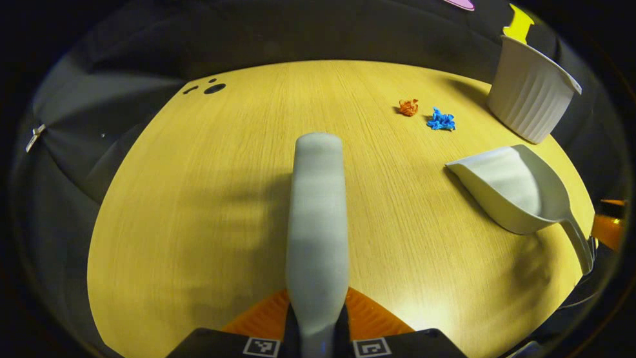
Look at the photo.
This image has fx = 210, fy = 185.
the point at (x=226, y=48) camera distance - 0.372 m
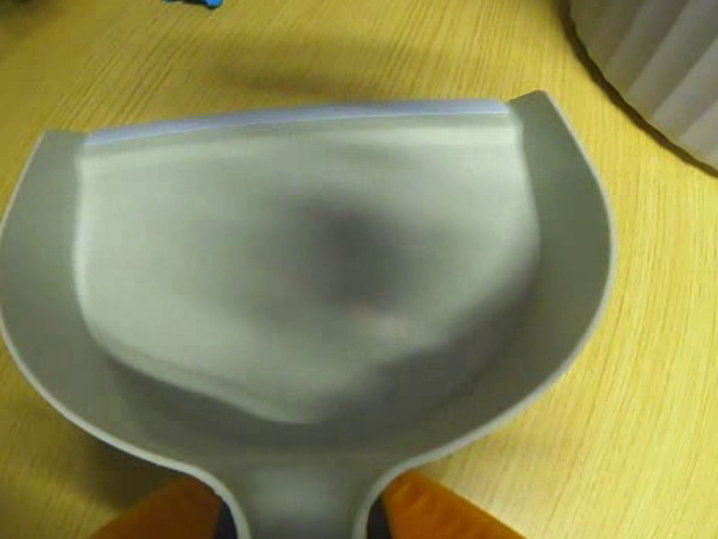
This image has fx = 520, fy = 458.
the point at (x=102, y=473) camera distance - 0.158 m
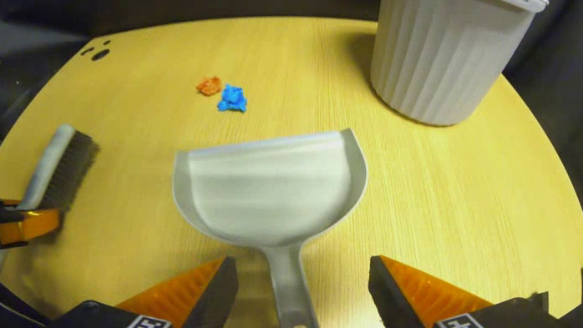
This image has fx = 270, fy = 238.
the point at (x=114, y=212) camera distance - 0.265 m
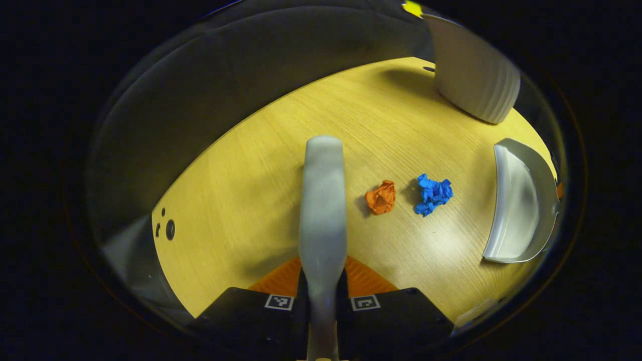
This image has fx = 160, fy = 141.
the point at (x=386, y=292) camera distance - 0.066 m
